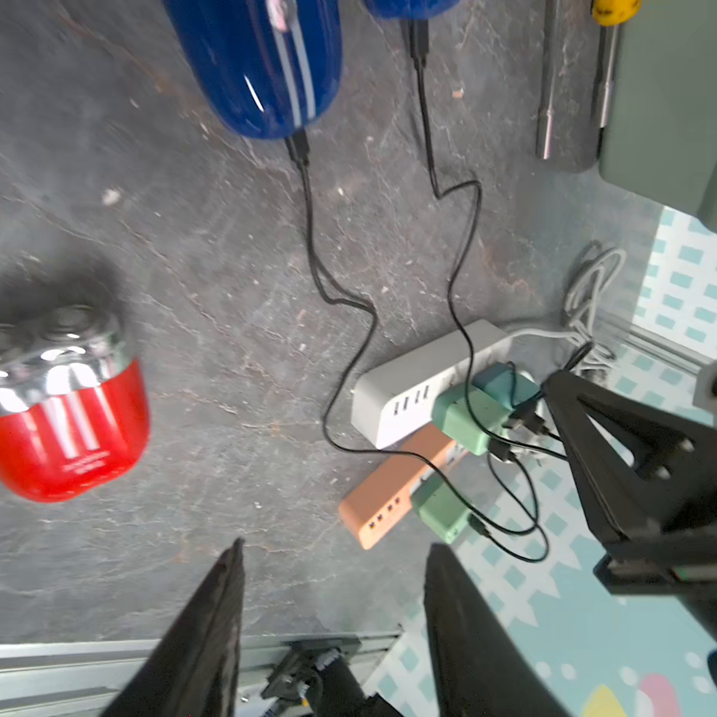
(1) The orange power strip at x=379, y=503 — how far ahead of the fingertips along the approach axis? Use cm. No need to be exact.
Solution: The orange power strip at x=379, y=503 is 20 cm ahead.
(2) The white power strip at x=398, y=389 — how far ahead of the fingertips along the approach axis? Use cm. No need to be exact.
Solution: The white power strip at x=398, y=389 is 18 cm ahead.
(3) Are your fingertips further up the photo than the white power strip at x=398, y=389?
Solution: No.
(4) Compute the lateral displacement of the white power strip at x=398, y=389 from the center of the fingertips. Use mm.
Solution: My estimate is 49 mm to the right.
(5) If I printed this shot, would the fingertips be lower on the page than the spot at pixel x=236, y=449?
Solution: Yes.
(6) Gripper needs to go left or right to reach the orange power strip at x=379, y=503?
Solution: Right, as far as I can tell.
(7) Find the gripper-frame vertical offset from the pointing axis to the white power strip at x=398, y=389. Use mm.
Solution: The TCP, moving up or down in the gripper's frame to center on the white power strip at x=398, y=389, needs to go 65 mm down.
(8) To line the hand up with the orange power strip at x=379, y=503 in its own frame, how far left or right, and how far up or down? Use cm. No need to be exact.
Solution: Move the gripper 4 cm to the right and 19 cm down.
